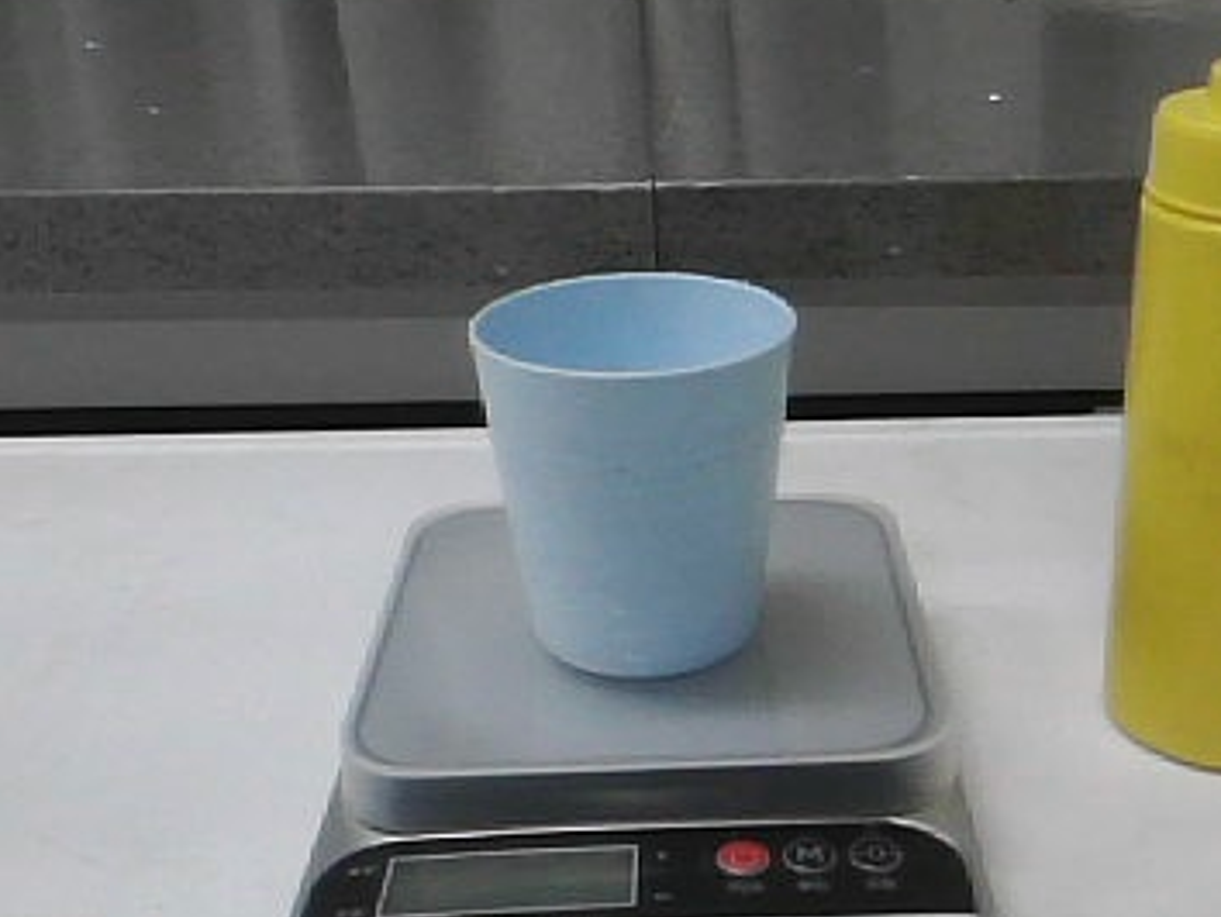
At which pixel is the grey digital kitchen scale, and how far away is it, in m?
(522, 839), 0.377 m
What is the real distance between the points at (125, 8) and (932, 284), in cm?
82.7
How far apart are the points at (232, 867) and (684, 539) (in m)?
0.135
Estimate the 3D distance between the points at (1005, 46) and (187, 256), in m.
0.767
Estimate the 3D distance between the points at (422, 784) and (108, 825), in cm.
10.1
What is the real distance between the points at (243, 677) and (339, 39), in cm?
87.1
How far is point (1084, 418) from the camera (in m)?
0.660
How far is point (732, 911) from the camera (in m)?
0.349
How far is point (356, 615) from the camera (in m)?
0.525
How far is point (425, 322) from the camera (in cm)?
66.1
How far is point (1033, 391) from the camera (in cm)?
67.5
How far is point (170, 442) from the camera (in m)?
0.650
